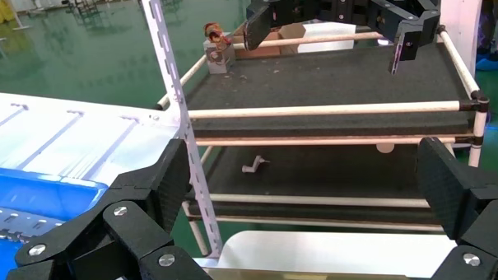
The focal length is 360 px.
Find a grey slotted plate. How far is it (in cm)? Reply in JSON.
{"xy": [9, 222], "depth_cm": 44.7}
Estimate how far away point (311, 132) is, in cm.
117.7
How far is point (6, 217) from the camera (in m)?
0.455
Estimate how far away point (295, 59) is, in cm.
167.1
